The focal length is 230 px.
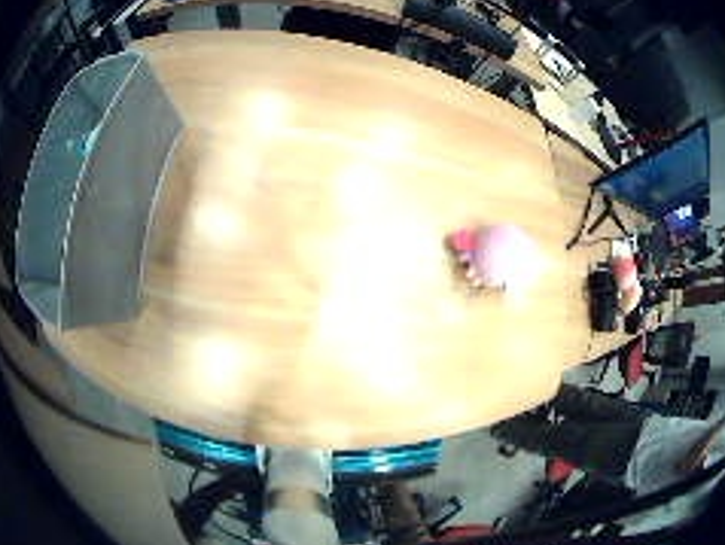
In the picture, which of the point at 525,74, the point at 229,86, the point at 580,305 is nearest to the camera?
the point at 229,86

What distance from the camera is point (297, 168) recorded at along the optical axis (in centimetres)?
31.8

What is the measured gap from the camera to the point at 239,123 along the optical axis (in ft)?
0.979

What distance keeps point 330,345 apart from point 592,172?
1057 millimetres

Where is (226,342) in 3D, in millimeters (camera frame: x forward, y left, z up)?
(300, 189, -105)

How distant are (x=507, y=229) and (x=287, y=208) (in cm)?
33.0

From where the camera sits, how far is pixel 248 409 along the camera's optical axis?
30.3 cm

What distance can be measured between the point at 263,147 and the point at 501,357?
1.799 ft

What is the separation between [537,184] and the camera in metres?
0.415

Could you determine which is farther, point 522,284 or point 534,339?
point 534,339

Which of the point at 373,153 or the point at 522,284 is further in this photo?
the point at 373,153

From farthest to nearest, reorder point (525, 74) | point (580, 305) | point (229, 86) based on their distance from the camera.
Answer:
1. point (580, 305)
2. point (525, 74)
3. point (229, 86)

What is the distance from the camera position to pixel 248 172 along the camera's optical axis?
30.4 cm

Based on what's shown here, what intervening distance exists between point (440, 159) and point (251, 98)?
14.14 inches

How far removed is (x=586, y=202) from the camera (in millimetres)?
527

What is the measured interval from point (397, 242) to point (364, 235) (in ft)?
0.174

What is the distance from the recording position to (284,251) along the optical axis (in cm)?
31.6

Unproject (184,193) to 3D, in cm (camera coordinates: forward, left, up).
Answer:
(28.5, 27.5, 10.3)

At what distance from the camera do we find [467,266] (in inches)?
14.47

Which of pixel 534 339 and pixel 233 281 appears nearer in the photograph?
pixel 233 281

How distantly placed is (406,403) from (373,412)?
5.4 centimetres

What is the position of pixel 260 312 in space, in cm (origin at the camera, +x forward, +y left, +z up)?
(31.0, 14.0, -5.8)

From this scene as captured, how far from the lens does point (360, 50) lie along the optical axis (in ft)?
1.102
